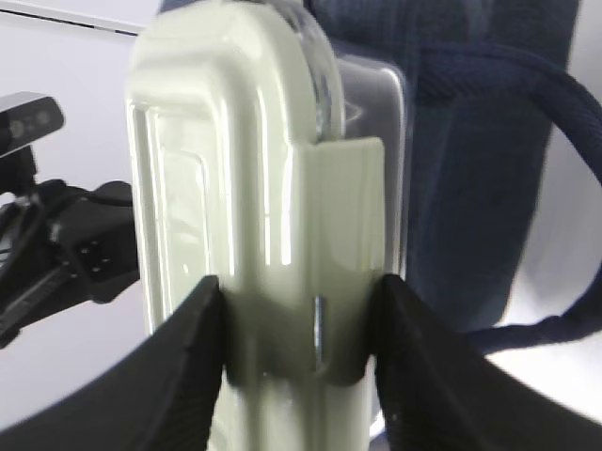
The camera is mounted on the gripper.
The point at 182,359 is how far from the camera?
8.0cm
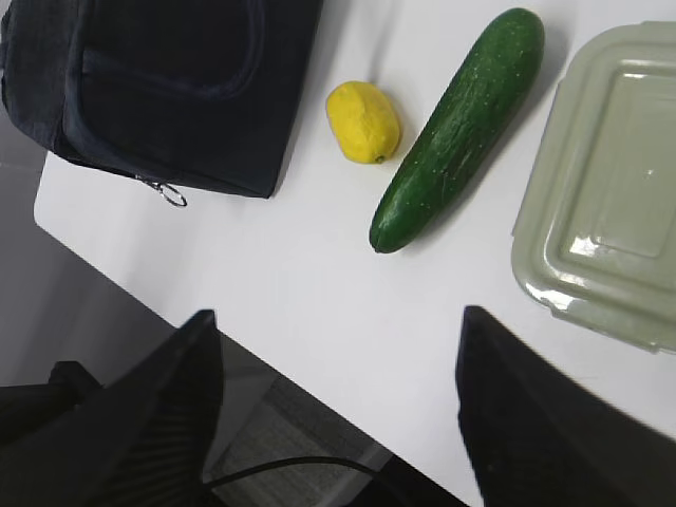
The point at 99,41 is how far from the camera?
29.3cm
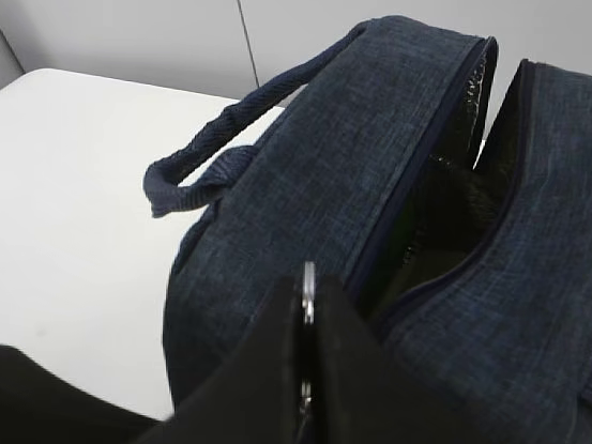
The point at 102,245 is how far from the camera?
46.4cm
